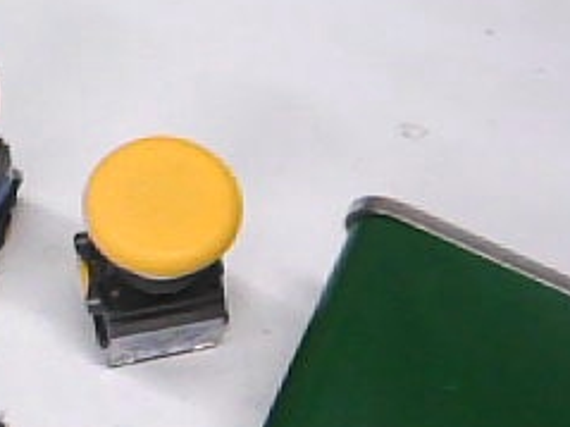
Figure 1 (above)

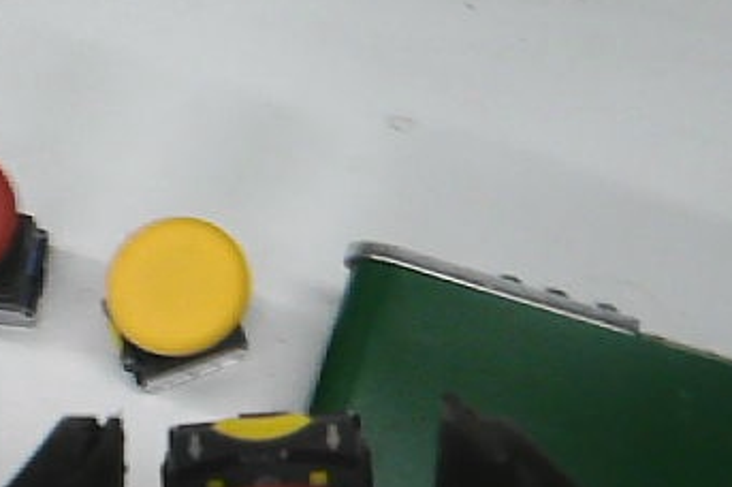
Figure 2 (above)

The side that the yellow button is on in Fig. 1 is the left.
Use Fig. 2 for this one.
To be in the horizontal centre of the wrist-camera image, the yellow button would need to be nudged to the right.
